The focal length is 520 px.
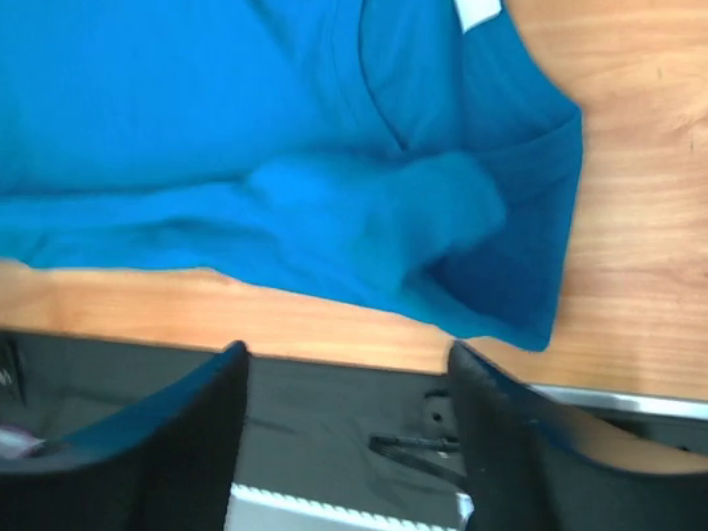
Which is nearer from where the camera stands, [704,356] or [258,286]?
[704,356]

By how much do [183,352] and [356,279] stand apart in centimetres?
18.1

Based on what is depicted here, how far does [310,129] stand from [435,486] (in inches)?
10.25

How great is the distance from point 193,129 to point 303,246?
0.397 ft

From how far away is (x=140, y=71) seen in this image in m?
0.379

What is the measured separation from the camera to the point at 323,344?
0.373 meters

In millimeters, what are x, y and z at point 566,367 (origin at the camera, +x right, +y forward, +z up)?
(130, 312, -62)

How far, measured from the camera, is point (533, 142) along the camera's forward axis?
28.3 centimetres

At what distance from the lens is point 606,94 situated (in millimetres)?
273

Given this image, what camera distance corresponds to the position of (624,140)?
0.274 meters

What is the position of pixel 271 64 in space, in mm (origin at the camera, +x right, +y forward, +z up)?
(-54, 337, 131)

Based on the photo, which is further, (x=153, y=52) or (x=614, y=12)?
(x=153, y=52)

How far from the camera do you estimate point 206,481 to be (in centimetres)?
9.2

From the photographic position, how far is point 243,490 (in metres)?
0.428

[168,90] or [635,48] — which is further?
[168,90]

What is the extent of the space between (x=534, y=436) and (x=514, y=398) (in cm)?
1.9

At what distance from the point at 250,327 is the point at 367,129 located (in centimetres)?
17.4

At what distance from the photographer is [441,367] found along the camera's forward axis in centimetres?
34.2

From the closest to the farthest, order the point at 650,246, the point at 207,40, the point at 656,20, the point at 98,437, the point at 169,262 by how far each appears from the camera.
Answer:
the point at 98,437 → the point at 656,20 → the point at 650,246 → the point at 207,40 → the point at 169,262

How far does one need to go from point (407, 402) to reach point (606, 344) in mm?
134

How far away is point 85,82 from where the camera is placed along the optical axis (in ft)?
1.313

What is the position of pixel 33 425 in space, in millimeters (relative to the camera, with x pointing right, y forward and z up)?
(-328, 517, -164)

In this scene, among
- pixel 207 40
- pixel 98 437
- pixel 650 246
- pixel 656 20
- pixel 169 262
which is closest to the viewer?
pixel 98 437
